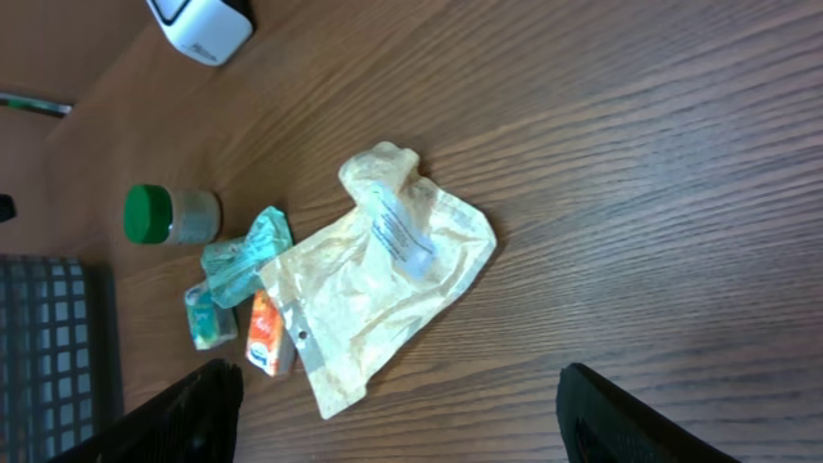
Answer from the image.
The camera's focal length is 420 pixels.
**Question:** Does the white barcode label measure wider than 40 millimetres across?
A) Yes B) No
**Answer:** B

**Question:** Sanity check: how long is the white barcode label really?
A) 65 millimetres B) 42 millimetres C) 28 millimetres
**Answer:** A

**Question:** How far is the white barcode label from me, looking through this camera?
A) 211 millimetres B) 307 millimetres C) 447 millimetres
**Answer:** B

